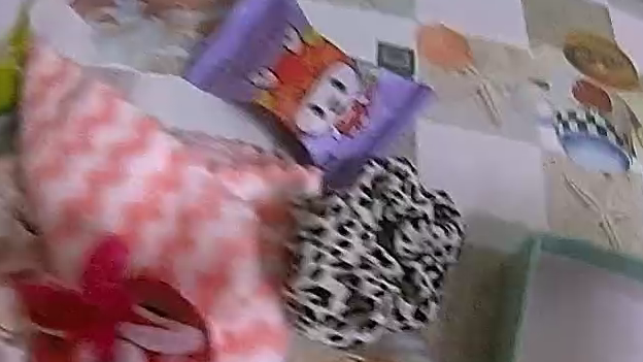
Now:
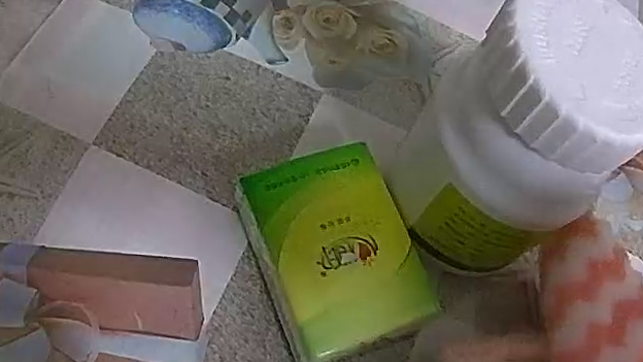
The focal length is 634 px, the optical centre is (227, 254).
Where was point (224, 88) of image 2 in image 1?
out of view
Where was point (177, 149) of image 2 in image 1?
out of view
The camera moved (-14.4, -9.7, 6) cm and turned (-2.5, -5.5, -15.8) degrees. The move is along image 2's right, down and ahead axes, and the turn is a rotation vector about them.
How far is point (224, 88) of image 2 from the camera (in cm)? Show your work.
Same point in image 1: out of view, so can't triangulate
Depth by eye ≈ 23.4 cm
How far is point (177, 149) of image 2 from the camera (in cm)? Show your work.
Same point in image 1: out of view, so can't triangulate
Depth by eye ≈ 22.4 cm
